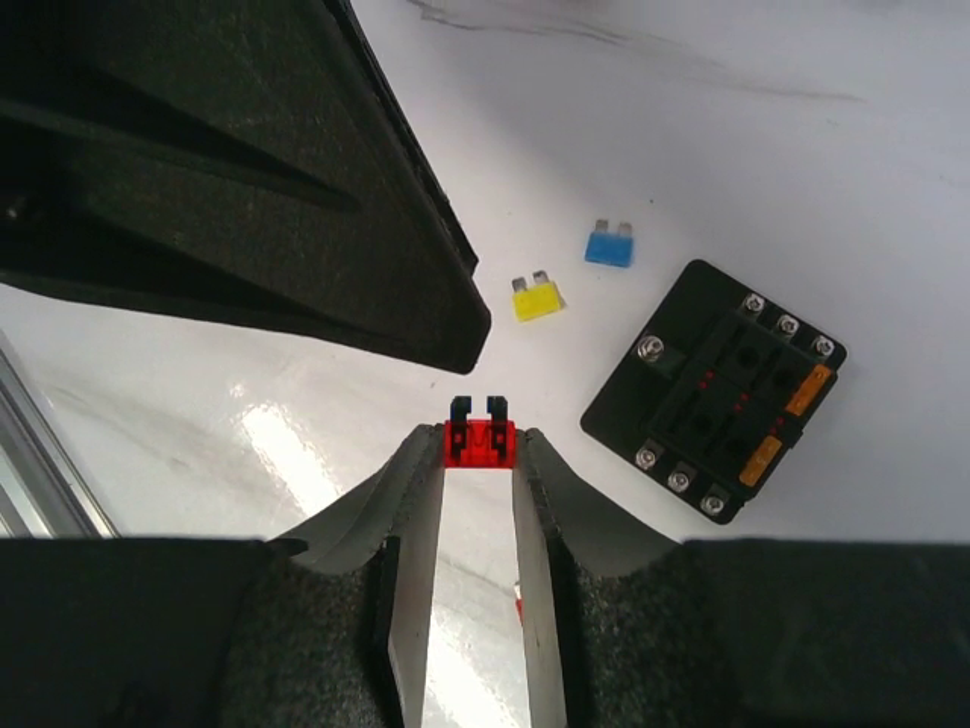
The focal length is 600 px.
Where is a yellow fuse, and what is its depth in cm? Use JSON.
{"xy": [534, 302], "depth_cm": 25.2}
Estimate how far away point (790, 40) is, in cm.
24.7
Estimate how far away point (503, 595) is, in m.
0.246
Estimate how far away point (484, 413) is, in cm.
25.4
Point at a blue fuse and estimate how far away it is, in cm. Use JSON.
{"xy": [611, 249], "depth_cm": 24.9}
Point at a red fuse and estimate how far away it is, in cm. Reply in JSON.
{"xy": [476, 443], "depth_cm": 14.7}
